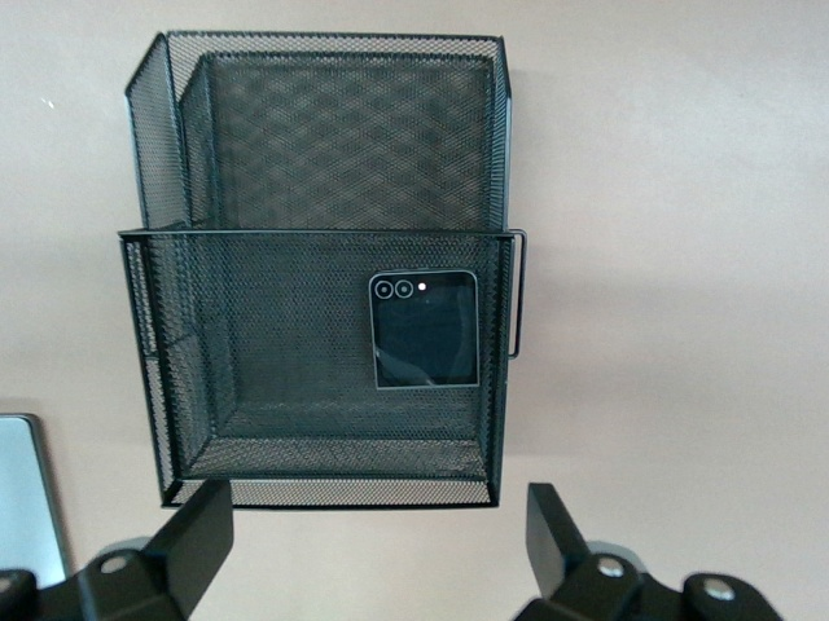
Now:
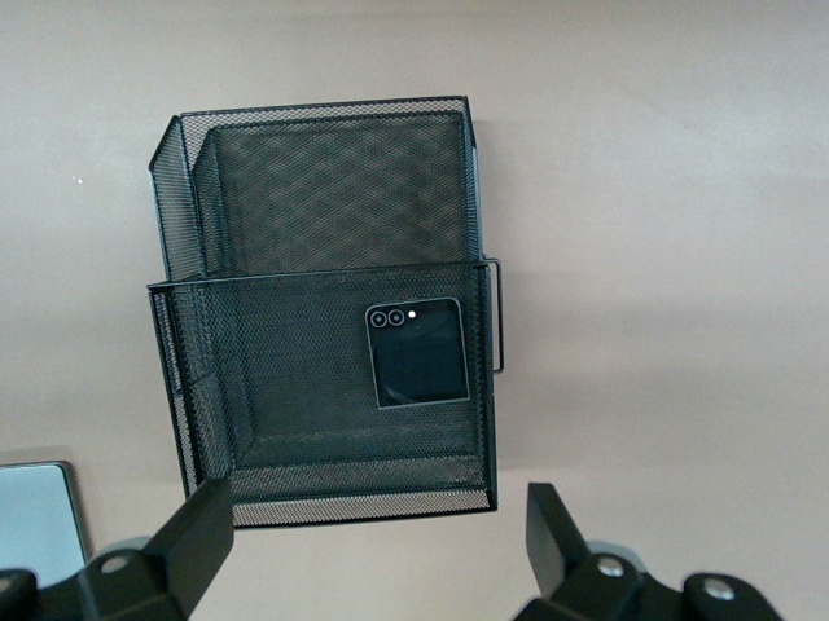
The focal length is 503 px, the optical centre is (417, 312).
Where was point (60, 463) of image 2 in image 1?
[26, 416]
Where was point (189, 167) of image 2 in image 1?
[176, 97]
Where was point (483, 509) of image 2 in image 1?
[483, 504]
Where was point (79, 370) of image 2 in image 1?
[48, 319]
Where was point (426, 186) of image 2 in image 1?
[445, 141]
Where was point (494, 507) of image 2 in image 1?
[495, 503]
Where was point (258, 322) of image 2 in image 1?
[247, 280]
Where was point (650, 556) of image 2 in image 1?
[645, 552]
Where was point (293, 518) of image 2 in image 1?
[275, 500]
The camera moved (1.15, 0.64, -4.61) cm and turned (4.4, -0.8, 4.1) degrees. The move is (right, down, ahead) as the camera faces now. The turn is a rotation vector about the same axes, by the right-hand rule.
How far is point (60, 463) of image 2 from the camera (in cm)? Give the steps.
Same point in image 1: (26, 416)
Lens distortion: small
Without the rotation = (26, 416) rotated by (-4.4, 0.8, -4.1) degrees = (39, 484)
Shift in x = 39 − 60 = -21 px
Pixels from centre = 39 − 417 = -378 px
Depth = (focal length × move right − pixels from centre × move ahead) ÷ shift = (503 × 1.15 − (-378) × (-4.61)) ÷ (-21) = (578.45 − 1742.58) ÷ (-21) = -1164.13 ÷ (-21) = 55.4 cm
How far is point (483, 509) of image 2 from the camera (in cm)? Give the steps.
Same point in image 1: (483, 504)
Lens distortion: small
Without the rotation = (483, 504) rotated by (-4.4, 0.8, -4.1) degrees = (508, 544)
Shift in y = 544 − 509 = 35 px
Pixels from centre = 544 − 312 = 232 px
Depth = (focal length × move down − pixels from centre × move ahead) ÷ shift = (503 × 0.64 − 232 × (-4.61)) ÷ 35 = (321.92 − (-1069.52)) ÷ 35 = 1391.44 ÷ 35 = 39.8 cm
